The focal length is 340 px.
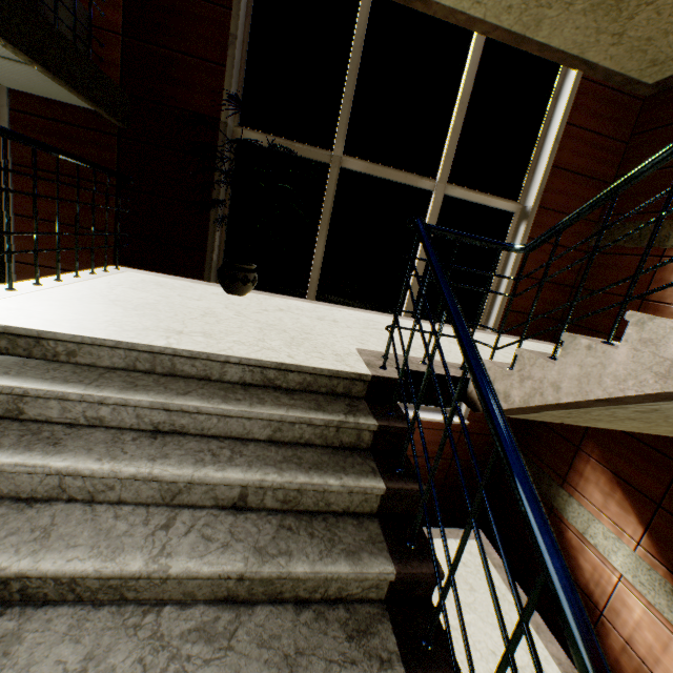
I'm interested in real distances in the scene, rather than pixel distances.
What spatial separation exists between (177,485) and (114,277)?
2636 millimetres

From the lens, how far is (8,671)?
1.01 meters

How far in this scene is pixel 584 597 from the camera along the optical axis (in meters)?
4.07

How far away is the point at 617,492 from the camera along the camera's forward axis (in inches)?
153

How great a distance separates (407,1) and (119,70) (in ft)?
10.0

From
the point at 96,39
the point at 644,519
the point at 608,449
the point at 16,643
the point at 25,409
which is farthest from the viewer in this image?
the point at 608,449

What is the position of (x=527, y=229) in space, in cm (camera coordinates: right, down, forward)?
(255, -143, 450)

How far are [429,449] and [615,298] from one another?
3.24 m

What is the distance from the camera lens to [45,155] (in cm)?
348

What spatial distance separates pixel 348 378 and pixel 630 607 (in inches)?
170

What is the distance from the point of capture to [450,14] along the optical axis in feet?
11.8

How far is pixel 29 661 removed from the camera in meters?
1.04

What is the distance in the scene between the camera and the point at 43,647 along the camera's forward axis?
1.08 meters

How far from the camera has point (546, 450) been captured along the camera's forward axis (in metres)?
4.89

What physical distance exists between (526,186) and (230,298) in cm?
412

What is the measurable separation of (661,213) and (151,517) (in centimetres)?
255

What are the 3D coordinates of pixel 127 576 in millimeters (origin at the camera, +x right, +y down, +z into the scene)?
(-738, 850, 1190)

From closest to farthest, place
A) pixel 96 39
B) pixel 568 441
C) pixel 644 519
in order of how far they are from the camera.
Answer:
1. pixel 96 39
2. pixel 644 519
3. pixel 568 441

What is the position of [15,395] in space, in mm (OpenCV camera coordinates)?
(-1473, 272, 1543)

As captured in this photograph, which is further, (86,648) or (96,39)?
(96,39)

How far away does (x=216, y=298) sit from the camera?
3309mm

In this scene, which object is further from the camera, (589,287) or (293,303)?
(589,287)
